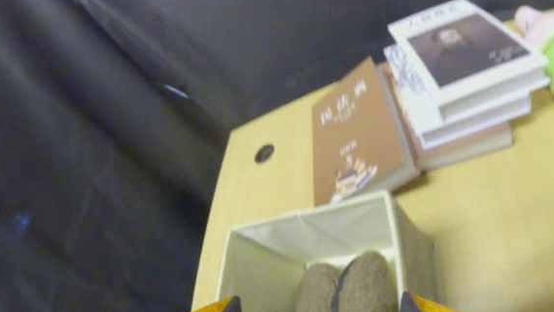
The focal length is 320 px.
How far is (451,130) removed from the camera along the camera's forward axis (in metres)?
0.374

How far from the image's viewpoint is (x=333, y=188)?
445 millimetres

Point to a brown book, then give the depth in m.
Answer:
[356,140], 0.467 m

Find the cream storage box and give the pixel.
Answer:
(417,246)

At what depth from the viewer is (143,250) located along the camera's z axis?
700 millimetres

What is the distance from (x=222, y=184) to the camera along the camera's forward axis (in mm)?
745

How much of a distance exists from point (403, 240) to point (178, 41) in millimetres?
862

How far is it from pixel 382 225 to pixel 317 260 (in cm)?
13.7

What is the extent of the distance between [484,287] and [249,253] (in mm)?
271

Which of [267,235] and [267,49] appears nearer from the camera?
[267,235]

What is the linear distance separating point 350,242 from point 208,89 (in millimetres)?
763

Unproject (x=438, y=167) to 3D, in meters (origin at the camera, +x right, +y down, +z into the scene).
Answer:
(0.230, 0.016, 0.414)

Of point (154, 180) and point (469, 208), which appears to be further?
point (154, 180)

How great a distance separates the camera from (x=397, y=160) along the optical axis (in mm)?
374

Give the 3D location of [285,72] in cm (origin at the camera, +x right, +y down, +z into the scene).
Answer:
(1.8, -27.6, 89.0)

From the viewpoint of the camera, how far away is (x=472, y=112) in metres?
0.344

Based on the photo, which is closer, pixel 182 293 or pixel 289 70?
pixel 182 293

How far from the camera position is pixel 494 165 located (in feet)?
1.185

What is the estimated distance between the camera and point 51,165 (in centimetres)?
59.6
